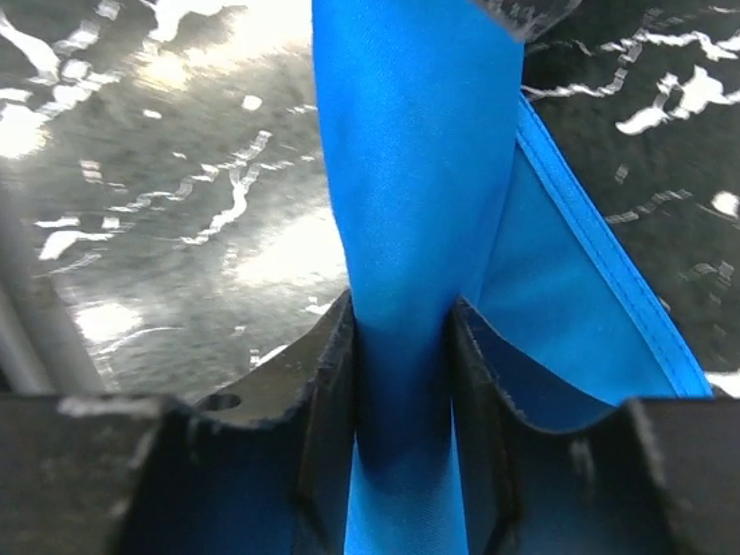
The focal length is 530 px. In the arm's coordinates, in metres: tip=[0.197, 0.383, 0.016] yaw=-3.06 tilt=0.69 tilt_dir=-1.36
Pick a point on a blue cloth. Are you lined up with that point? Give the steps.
Blue cloth: pixel (449, 211)
Going straight down, the gripper lands at: (404, 306)
Offset right in the image: about 0.013 m
Offset up in the image: about 0.030 m
Image right, in the arm's axes = (cos(yaw), sin(yaw)) = (cos(-3.06), sin(-3.06)) = (-0.997, -0.082)
Image up, in the arm's axes = (-sin(yaw), cos(yaw)) = (0.082, -0.997)
Move = offset right * image right + offset up * image up = 0.013 * (-0.997, -0.082) + 0.030 * (0.082, -0.997) = (-0.011, -0.031) m
Target = tip + move = (0.197, 0.383) + (-0.011, -0.031) = (0.186, 0.352) m
Length of the move = sqrt((-0.011)^2 + (-0.031)^2) = 0.033 m
Lined up (within 0.02 m)? 0.033 >= 0.02, so no
